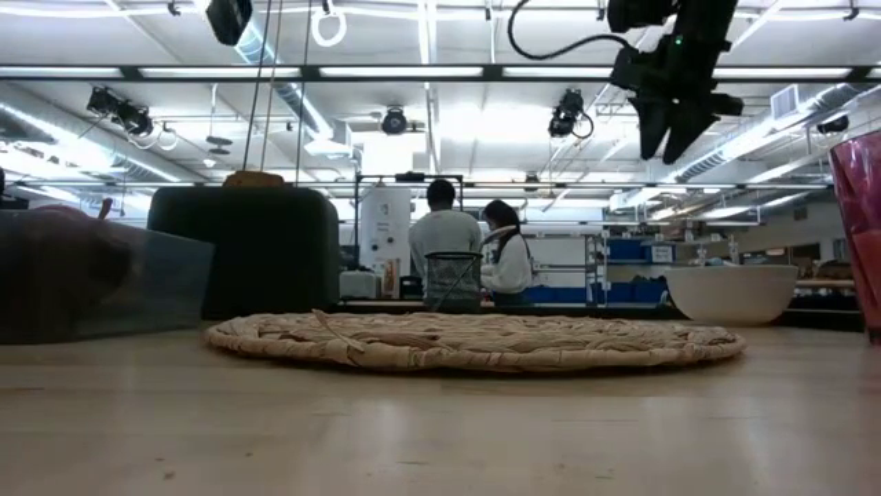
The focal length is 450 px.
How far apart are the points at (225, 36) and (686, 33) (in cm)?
48.7
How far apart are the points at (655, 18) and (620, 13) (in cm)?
4.2
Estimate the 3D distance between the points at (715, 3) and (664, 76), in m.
0.10
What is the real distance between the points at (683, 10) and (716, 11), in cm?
3.4
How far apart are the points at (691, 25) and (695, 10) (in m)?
0.01
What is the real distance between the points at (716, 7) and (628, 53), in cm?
9.6
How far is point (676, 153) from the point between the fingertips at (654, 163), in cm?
2.8
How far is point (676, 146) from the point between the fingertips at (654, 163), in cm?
3.3
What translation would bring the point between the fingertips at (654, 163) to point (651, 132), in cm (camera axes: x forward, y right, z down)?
-3.2, -1.9, -2.9
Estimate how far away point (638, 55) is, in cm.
55.0
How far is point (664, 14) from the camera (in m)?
0.53
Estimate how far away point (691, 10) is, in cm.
49.3
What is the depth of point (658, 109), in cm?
50.9
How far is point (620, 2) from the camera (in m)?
0.53
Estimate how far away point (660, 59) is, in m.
0.53
